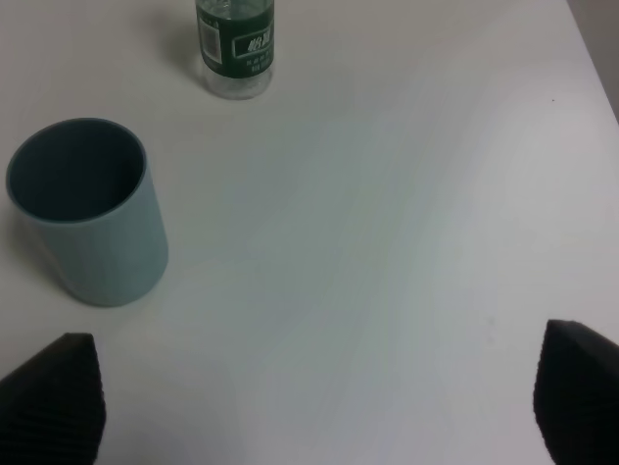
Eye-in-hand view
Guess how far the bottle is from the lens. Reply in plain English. The bottle sits about 41.1 cm away.
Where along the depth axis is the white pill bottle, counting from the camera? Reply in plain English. I can't spot any white pill bottle.
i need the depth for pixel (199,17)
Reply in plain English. 40.8 cm from the camera.
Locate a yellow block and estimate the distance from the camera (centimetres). I don't see any yellow block in this image.
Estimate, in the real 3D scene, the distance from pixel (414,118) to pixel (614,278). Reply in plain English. About 18.0 cm.
